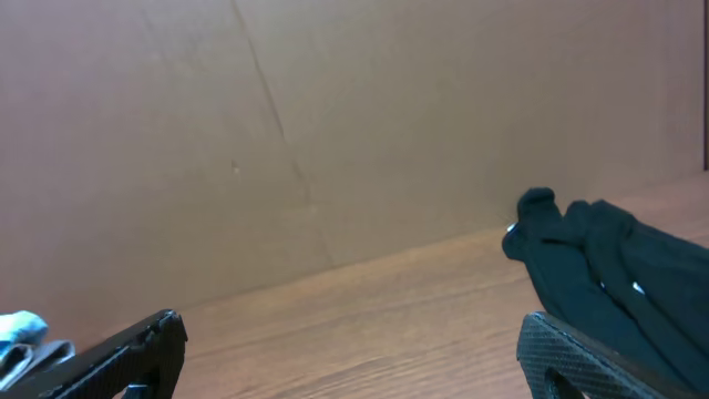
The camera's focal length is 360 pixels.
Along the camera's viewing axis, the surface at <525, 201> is 606 millimetres out.
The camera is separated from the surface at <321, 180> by 622 millimetres.
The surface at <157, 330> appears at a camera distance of 83 millimetres.
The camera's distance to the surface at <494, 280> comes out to 508 millimetres.
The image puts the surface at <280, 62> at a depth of 551 millimetres.
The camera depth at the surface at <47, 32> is 532 millimetres.
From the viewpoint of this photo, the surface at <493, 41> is 539 millimetres away.
